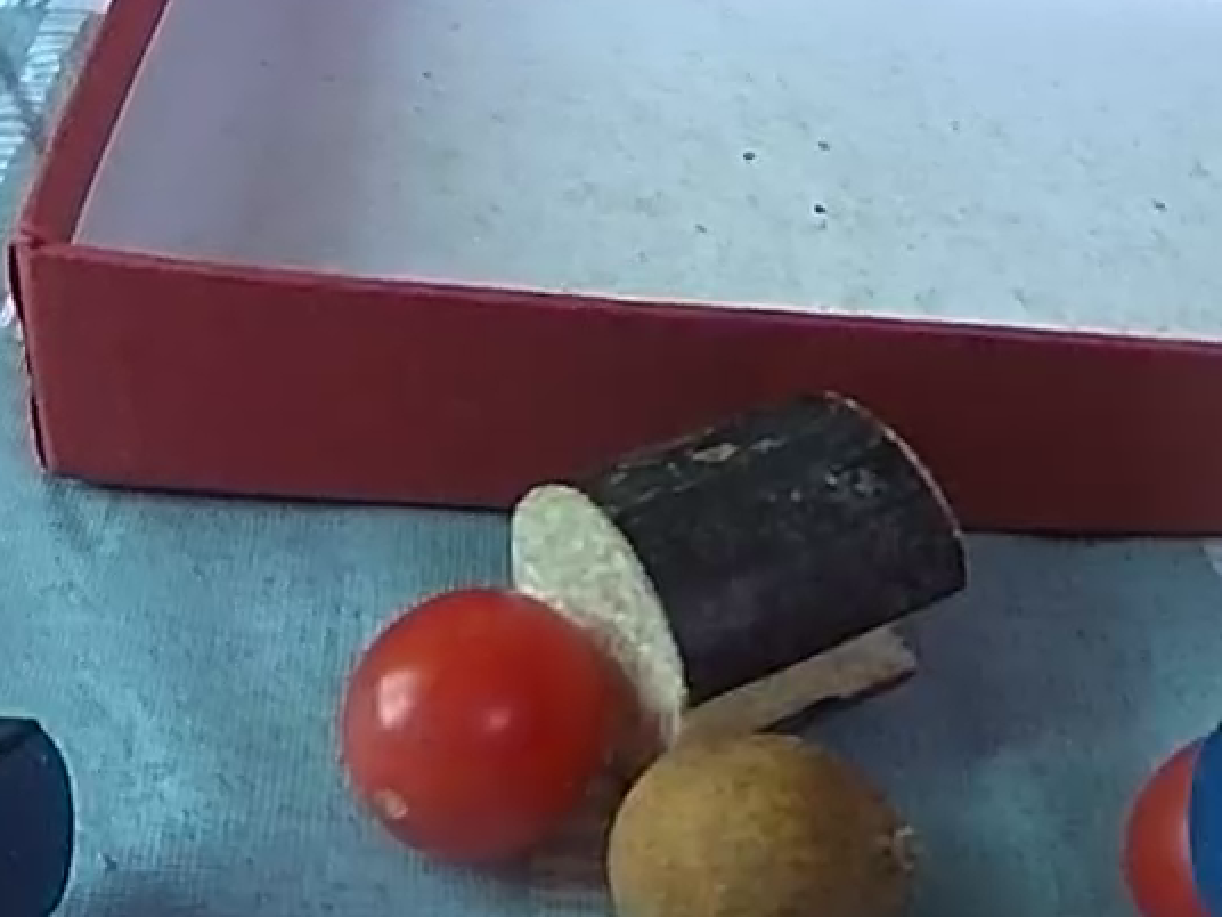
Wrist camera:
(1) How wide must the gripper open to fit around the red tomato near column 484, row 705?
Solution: 2.5 cm
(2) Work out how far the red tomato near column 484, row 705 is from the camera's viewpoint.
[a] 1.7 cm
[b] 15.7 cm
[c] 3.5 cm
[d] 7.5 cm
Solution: b
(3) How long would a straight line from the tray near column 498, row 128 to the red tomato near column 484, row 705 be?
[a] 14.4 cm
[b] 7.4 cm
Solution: a
